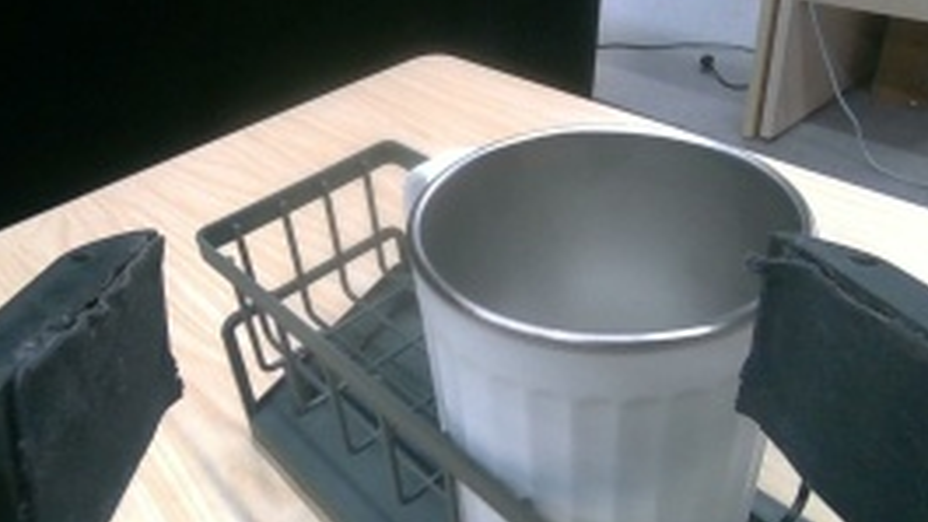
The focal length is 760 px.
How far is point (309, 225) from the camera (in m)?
0.458
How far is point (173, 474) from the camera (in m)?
0.311
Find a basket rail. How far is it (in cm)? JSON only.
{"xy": [348, 324], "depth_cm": 30.7}
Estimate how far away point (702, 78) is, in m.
2.020
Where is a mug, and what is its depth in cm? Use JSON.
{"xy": [600, 359], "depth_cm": 13.7}
